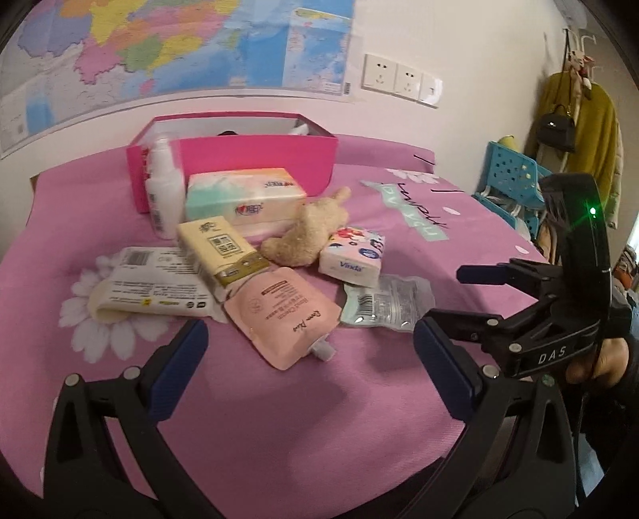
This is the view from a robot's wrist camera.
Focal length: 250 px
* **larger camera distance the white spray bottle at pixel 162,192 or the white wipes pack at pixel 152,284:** The white spray bottle
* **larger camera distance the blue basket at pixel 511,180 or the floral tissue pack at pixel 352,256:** The blue basket
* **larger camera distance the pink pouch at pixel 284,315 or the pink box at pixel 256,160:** The pink box
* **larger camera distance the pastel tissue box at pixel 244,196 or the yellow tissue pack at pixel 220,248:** The pastel tissue box
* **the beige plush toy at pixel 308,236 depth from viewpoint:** 20 cm
